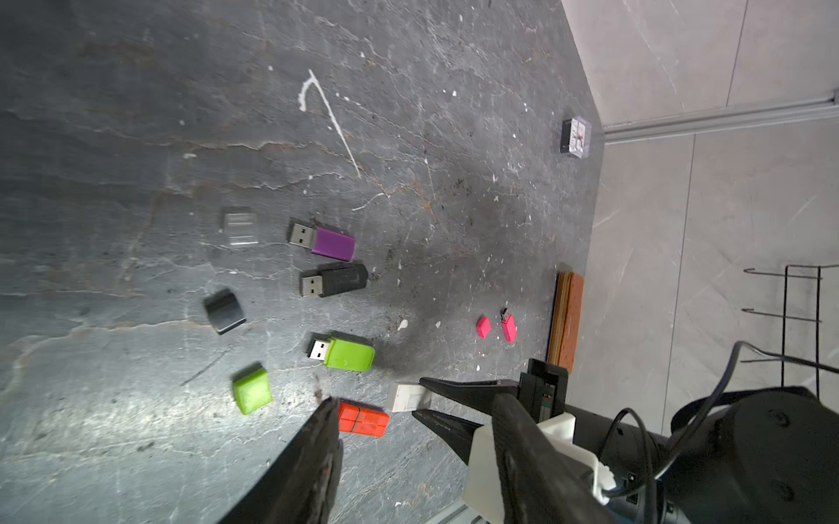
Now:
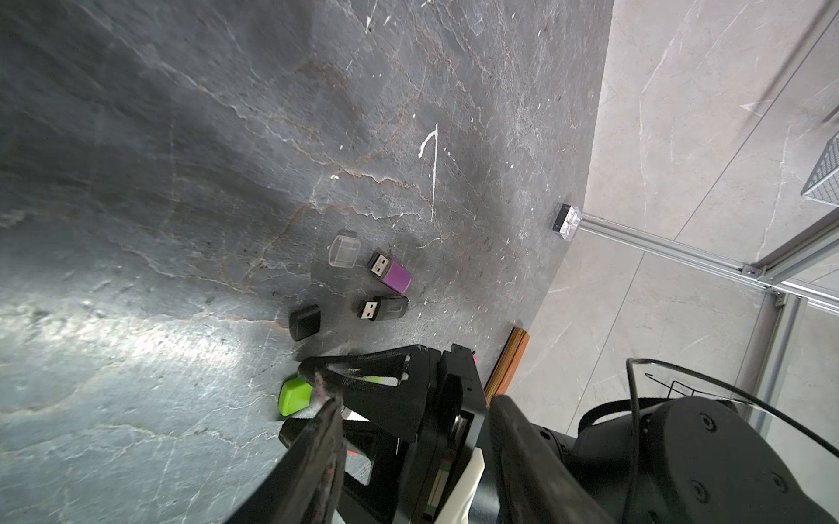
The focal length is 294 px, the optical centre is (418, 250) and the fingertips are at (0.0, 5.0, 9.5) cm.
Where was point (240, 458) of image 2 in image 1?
[216, 468]
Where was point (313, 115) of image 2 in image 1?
[123, 96]
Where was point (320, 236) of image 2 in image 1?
[203, 221]
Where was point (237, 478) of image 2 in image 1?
[223, 489]
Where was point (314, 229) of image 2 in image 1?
[191, 214]
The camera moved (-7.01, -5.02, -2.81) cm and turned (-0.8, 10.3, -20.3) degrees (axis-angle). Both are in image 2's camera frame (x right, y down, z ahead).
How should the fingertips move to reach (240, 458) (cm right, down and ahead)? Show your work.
Same point in image 1: (216, 468)
Lens distortion: small
With the camera's turn undone = (216, 468) rotated by (0.8, -10.3, 20.3) degrees = (50, 393)
Disparity in x = 50 - 240 = -190 px
Pixels from centre = 50 - 418 = -368 px
Depth = (focal length × move right - pixels from centre × move ahead) / disparity = (294 × (-7.01) - (-368) × (-2.81)) / (-190) = (-2060.94 - 1034.08) / (-190) = -3095.02 / (-190) = 16.3 cm
Right of the camera ≈ -9.9 cm
Down from the camera ≈ 10.8 cm
Offset = (right, down, depth) - fingertips = (-9.9, 10.8, 16.3) - (0.0, 5.0, 9.5) = (-9.9, 5.8, 6.8) cm
Would closing now pinch that exact spot? no
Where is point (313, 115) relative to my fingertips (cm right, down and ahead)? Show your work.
Same point in image 1: (123, 96)
Lens distortion: small
With the camera's turn undone = (123, 96) rotated by (0.8, -10.3, 20.3) degrees = (87, -68)
Disparity in x = 87 - 313 = -226 px
Pixels from centre = 87 - 418 = -331 px
Depth = (focal length × move right - pixels from centre × move ahead) / disparity = (294 × (-7.01) - (-331) × (-2.81)) / (-226) = (-2060.94 - 930.11) / (-226) = -2991.05 / (-226) = 13.2 cm
Right of the camera ≈ -4.7 cm
Down from the camera ≈ -5.7 cm
Offset = (right, down, depth) - fingertips = (-4.7, -5.7, 13.2) - (0.0, 5.0, 9.5) = (-4.7, -10.7, 3.7) cm
Would closing now pinch that exact spot? no
